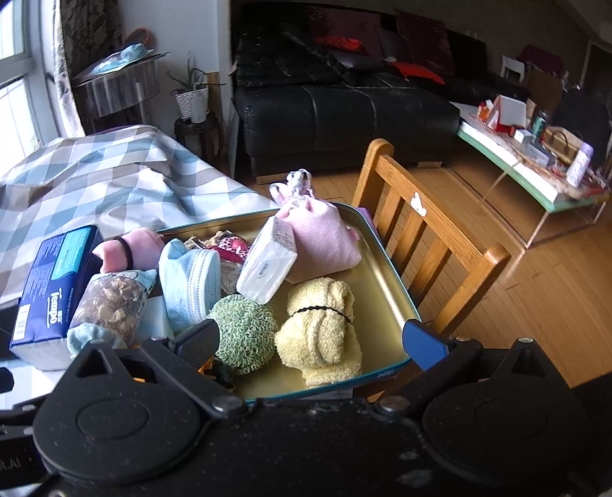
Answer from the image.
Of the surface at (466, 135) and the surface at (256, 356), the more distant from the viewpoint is the surface at (466, 135).
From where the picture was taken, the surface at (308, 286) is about 9.3 inches away.
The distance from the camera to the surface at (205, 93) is 37.7 inches.
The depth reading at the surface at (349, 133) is 40.7 inches.
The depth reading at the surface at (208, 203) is 16.7 inches.
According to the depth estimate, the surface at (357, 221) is 12.7 inches from the camera.
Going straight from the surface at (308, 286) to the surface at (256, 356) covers 2.8 inches.
